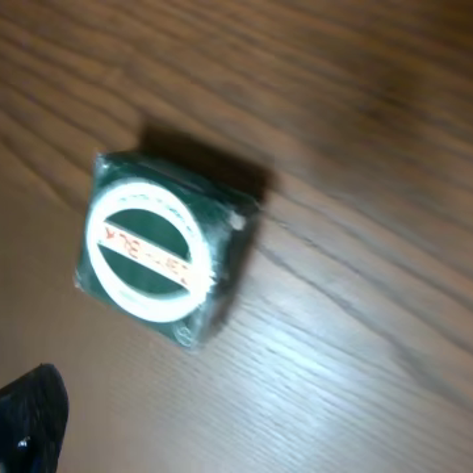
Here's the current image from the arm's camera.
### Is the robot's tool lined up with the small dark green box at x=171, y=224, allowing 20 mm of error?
no

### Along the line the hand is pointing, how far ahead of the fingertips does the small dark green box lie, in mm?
I'd say 74 mm.

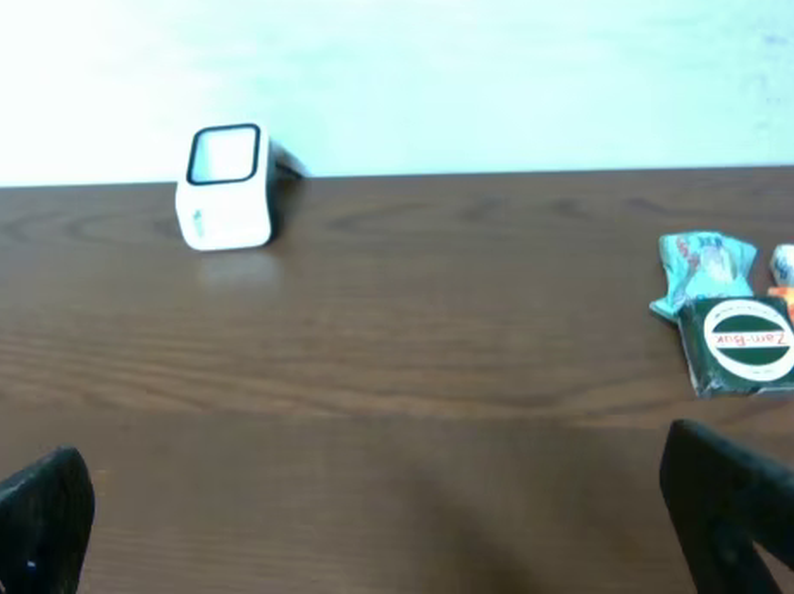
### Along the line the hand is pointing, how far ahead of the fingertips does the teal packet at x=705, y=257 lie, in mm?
I'd say 331 mm.

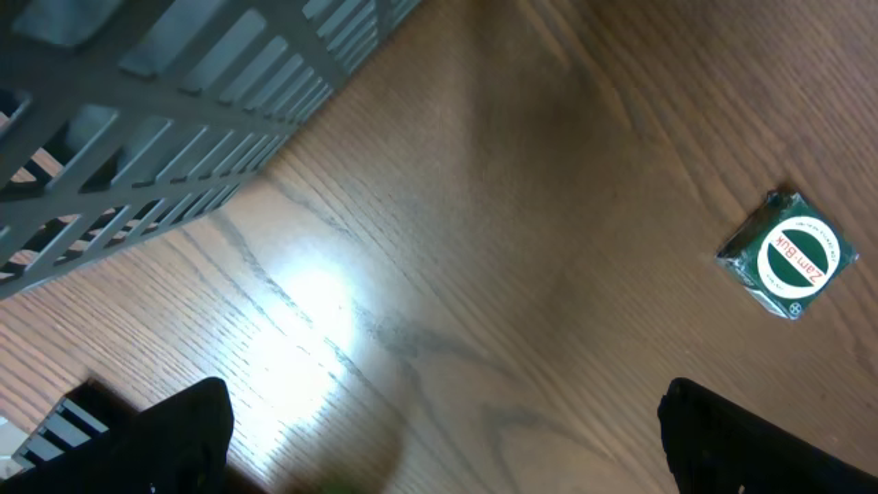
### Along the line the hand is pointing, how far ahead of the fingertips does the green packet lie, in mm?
I'd say 199 mm.

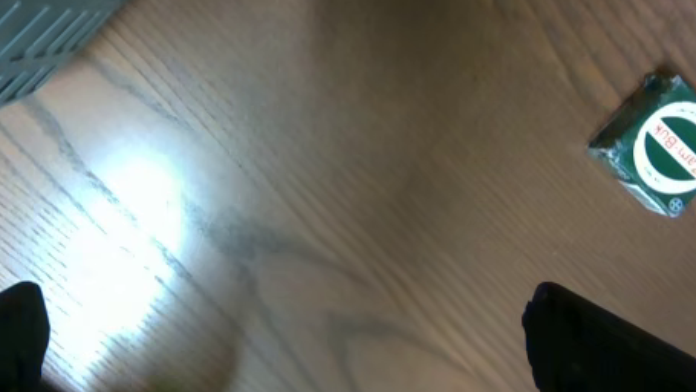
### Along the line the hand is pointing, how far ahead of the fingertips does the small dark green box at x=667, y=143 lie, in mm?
I'd say 196 mm.

